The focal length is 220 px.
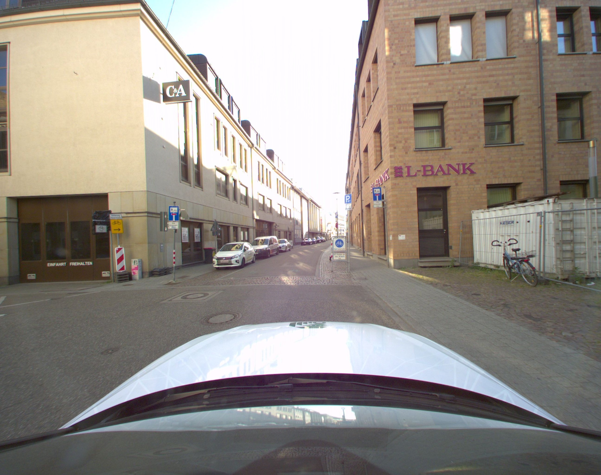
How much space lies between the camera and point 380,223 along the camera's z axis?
12691mm

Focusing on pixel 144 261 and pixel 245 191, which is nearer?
pixel 144 261

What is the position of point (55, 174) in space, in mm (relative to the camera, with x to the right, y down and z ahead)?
(-11688, -2877, 10567)

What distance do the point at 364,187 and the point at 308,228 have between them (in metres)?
45.9

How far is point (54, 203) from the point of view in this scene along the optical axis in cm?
1104

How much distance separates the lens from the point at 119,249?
32.7 feet

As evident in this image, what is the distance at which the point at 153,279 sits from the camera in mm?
9840

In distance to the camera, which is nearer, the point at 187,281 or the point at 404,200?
the point at 187,281

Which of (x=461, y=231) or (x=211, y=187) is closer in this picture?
(x=461, y=231)

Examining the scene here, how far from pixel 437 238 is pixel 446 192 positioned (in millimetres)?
2109

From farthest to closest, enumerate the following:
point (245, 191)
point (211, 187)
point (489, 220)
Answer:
point (245, 191) > point (211, 187) > point (489, 220)

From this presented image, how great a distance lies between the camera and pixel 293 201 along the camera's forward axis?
1807 inches

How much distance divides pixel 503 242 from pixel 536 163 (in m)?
5.87

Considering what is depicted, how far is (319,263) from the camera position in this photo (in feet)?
43.1

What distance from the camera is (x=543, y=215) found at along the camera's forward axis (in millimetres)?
6690

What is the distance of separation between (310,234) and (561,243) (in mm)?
58869

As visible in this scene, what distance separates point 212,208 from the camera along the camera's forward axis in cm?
1642

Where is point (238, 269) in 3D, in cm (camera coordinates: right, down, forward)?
(-366, 180, 1244)

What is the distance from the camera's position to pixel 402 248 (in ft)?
33.1

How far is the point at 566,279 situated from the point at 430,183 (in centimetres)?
535

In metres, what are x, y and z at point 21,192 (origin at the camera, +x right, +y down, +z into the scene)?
(-13.39, -2.05, 10.62)

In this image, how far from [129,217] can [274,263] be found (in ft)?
24.6

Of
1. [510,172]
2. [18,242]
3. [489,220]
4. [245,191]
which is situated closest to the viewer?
[489,220]
